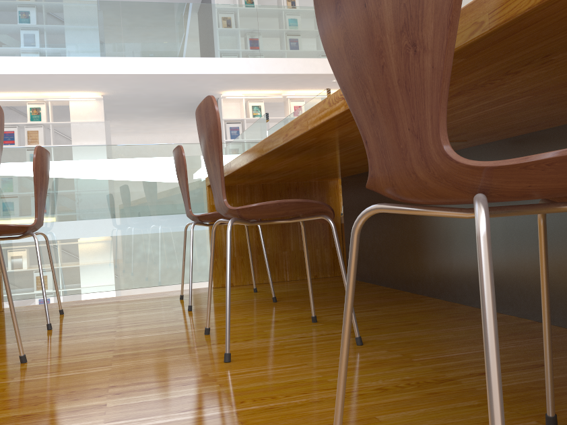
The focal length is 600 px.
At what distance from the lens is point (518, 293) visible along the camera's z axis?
1841 millimetres

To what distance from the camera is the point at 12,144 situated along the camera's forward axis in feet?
27.6

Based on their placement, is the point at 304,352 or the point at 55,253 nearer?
the point at 304,352

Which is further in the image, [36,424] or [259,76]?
[259,76]

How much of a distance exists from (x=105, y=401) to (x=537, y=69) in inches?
40.5

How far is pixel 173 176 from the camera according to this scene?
326 centimetres

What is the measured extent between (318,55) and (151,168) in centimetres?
573

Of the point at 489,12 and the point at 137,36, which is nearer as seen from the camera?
the point at 489,12

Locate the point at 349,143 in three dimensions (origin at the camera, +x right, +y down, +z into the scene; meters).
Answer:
(0.19, -0.20, 1.72)

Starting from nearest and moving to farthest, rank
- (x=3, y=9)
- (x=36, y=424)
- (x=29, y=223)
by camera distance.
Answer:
(x=36, y=424)
(x=29, y=223)
(x=3, y=9)

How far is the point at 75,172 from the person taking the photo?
10.2ft

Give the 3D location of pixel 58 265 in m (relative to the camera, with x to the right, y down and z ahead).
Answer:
(-1.14, 0.27, 3.05)

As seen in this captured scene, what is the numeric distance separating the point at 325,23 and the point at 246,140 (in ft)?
17.2

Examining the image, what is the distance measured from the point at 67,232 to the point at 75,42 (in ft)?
17.5

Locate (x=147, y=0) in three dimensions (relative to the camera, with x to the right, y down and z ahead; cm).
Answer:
(-239, -374, 1055)

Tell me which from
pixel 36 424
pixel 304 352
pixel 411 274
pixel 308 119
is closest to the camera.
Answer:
pixel 36 424

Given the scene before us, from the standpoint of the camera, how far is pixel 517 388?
114cm

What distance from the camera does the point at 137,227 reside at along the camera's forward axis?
3.19 meters

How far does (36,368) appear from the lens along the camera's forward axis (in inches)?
62.9

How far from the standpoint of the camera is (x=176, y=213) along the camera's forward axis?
326 centimetres

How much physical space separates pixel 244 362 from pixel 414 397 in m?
0.51

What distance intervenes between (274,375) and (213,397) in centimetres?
18

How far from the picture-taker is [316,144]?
169cm
